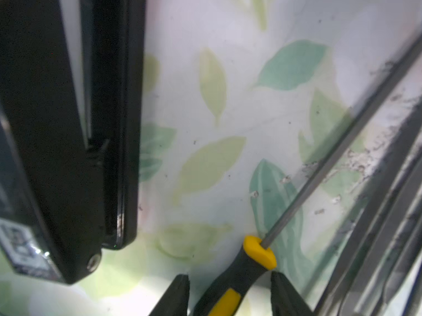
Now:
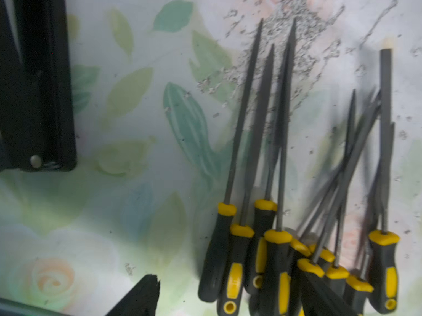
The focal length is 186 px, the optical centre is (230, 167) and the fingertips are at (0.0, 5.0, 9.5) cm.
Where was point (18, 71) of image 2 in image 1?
[81, 155]
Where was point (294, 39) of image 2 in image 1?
out of view
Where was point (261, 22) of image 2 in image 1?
out of view
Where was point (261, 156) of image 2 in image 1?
[374, 275]
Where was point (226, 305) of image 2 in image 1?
out of view
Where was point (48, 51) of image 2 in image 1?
[118, 112]
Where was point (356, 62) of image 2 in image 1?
out of view
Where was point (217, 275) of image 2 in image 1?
out of view
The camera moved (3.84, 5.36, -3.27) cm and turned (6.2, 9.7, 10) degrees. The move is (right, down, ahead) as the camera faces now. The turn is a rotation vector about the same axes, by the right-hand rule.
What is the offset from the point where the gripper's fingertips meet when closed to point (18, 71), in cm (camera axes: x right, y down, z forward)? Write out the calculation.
Same point in image 1: (81, 155)
Lens distortion: small
With the camera's turn undone = (81, 155) rotated by (-6.2, -9.7, -10) degrees = (21, 209)
Disparity in y = 209 - 71 = 138 px
Pixels from centre = 209 - 167 = 42 px
Depth = (focal length * move down - pixels from centre * move ahead) / disparity = (186 * 5.36 - 42 * (-3.27)) / 138 = (996.96 - (-137.34)) / 138 = 1134.3 / 138 = 8.2 cm
Right of the camera: about -9.3 cm
Down from the camera: about -4.0 cm
From the fingertips = (right, down, depth) - fingertips = (-9.3, -4.0, 8.2) - (0.0, 5.0, 9.5) = (-9.3, -9.0, -1.3) cm
Between the fingers? no
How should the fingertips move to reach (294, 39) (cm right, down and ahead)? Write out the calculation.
Same point in image 1: out of view, so can't triangulate
Depth by eye: about 12.0 cm
Right of the camera: about 4.1 cm
Down from the camera: about -7.8 cm
From the fingertips = (right, down, depth) - fingertips = (4.1, -7.8, 12.0) - (0.0, 5.0, 9.5) = (4.1, -12.8, 2.5) cm
Between the fingers? no
